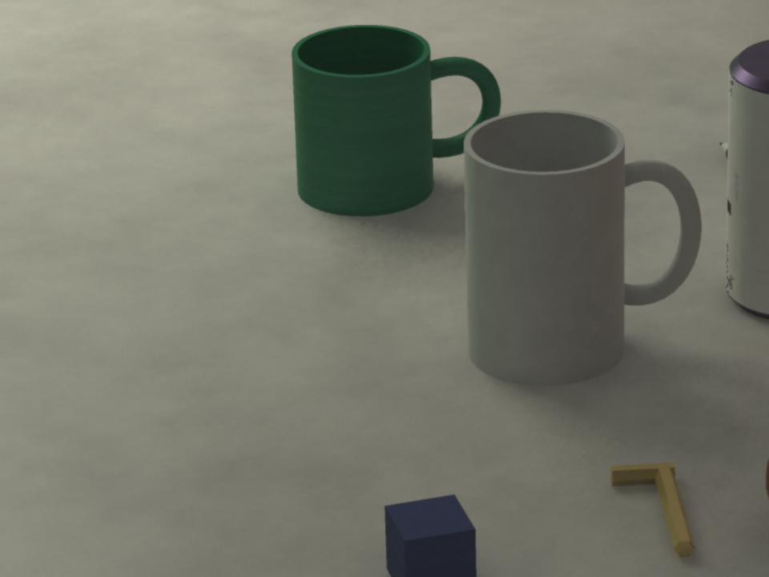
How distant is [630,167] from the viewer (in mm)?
1581

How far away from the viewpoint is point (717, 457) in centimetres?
152.2

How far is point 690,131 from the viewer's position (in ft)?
6.04

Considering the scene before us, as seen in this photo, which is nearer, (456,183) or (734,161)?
(734,161)

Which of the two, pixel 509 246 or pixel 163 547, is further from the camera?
pixel 509 246

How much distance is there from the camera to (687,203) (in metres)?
1.59

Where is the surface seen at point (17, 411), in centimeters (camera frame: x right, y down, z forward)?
(-16.8, 5.6, 157.9)

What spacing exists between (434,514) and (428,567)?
0.02 m

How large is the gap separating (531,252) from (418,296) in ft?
0.42

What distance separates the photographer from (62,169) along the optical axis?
5.976 ft

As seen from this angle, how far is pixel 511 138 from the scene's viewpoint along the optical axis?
160.5 cm

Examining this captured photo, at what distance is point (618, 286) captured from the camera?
1588 mm

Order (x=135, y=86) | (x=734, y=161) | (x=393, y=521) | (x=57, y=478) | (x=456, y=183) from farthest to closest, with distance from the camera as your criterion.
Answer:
(x=135, y=86) > (x=456, y=183) > (x=734, y=161) > (x=57, y=478) > (x=393, y=521)

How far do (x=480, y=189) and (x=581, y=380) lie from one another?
4.06 inches

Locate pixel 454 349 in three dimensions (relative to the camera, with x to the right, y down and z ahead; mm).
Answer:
(33, 28, 1623)

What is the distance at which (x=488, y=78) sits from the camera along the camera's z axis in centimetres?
176.9

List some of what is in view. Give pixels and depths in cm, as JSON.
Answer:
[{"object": "cube", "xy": [429, 538], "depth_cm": 140.8}, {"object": "mug", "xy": [372, 118], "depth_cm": 173.4}]

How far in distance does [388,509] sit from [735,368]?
239 millimetres
